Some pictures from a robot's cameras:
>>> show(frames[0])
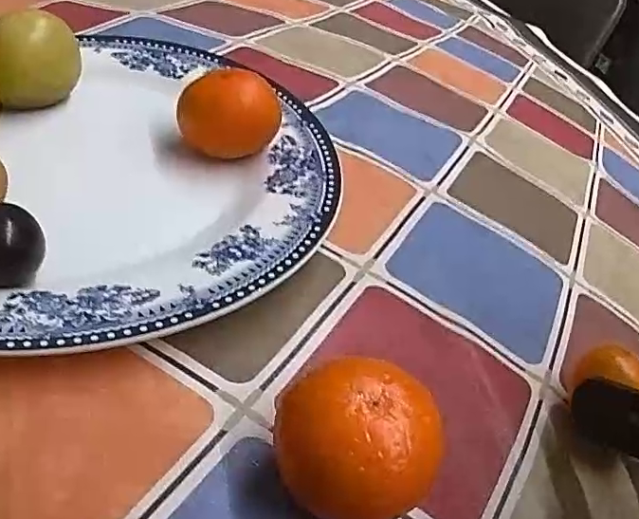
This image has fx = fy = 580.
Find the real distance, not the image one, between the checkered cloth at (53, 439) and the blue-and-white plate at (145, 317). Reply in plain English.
I'd say 0.040 m.
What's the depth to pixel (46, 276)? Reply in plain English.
0.160 m or so.
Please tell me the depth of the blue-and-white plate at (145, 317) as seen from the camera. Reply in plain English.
Its depth is about 0.147 m.
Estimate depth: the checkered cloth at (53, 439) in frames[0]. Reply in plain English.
I'd estimate 0.126 m.
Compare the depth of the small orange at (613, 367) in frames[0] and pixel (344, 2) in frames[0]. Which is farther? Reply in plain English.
That's pixel (344, 2) in frames[0].
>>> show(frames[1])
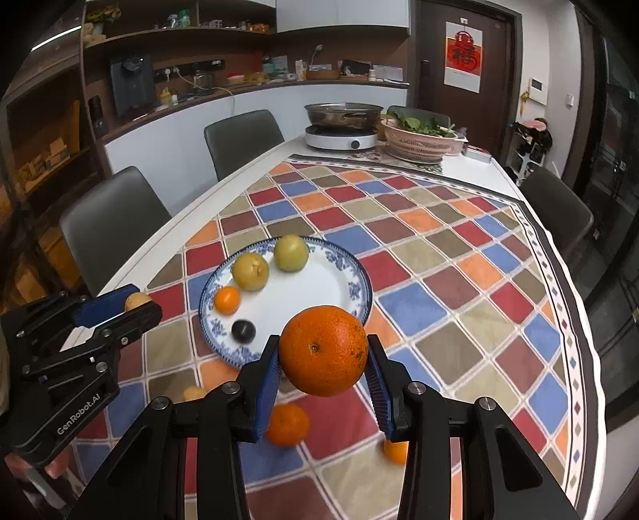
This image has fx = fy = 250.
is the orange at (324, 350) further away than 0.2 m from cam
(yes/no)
No
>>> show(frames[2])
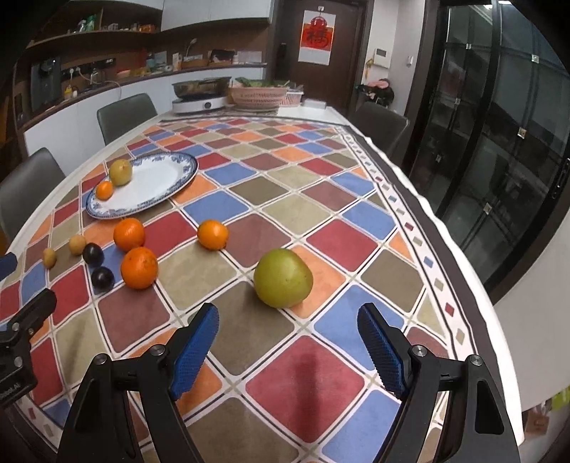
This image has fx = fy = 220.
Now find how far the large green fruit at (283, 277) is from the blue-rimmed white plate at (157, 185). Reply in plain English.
It comes to 0.283 m.
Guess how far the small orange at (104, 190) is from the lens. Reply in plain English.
Close to 0.256 m.
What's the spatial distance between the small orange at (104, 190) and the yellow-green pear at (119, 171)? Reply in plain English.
My estimate is 0.043 m.
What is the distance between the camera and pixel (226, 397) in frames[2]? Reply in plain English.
Roughly 0.124 m from the viewpoint.
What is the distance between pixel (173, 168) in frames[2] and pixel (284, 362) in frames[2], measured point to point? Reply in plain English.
Around 0.362 m, point to point.
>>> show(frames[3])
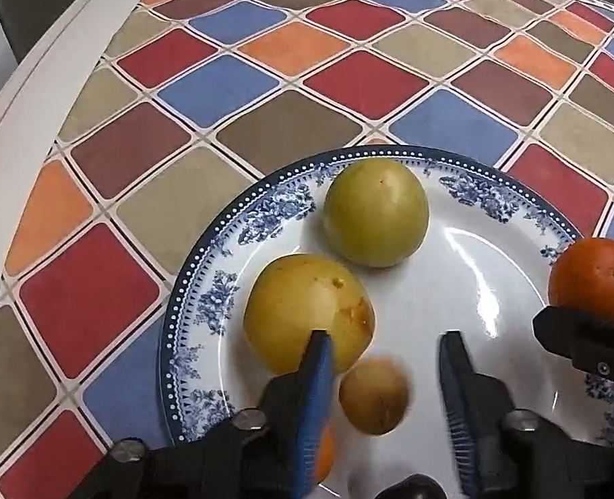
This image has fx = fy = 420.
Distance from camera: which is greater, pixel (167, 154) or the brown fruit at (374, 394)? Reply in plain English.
Pixel (167, 154) is the more distant one.
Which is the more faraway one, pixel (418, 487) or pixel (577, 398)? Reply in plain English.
Looks like pixel (577, 398).
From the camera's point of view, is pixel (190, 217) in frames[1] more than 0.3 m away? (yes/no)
Yes
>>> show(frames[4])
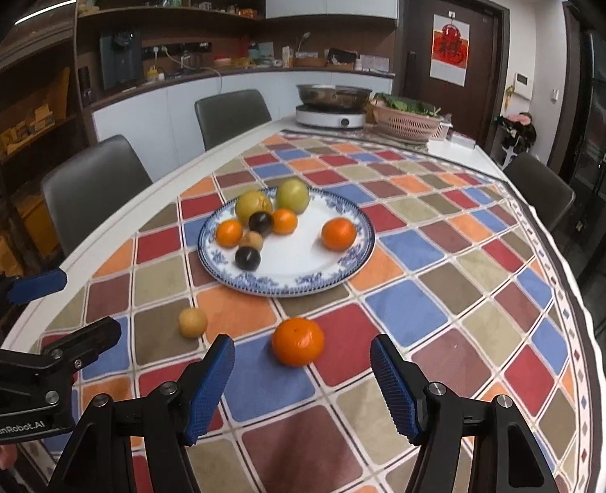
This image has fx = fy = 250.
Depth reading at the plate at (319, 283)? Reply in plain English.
It's about 0.239 m away.
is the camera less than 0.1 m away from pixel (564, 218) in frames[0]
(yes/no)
No
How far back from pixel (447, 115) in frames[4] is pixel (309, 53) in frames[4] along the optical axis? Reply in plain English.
About 0.889 m further away.
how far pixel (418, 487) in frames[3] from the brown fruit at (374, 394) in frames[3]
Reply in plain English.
Around 0.049 m, point to point.
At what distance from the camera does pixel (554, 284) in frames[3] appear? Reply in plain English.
Somewhere near 0.133 m.
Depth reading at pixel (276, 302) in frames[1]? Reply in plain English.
0.299 m from the camera.
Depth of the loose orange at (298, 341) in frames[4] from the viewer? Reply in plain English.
About 0.172 m.
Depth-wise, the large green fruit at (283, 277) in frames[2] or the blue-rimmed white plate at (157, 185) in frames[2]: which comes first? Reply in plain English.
The large green fruit, I think.
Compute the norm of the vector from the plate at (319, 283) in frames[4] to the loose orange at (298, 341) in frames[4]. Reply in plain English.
0.077 m or so.
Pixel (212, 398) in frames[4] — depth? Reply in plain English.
Around 0.079 m.
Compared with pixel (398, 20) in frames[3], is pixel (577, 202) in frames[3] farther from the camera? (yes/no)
No
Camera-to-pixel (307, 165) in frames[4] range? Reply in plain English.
Estimated at 0.507 m.
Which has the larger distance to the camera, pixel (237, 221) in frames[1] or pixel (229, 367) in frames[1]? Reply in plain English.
I think pixel (237, 221) in frames[1].
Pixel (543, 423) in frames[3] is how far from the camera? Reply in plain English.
About 0.067 m.
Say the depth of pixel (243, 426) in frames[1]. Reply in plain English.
Around 0.063 m.
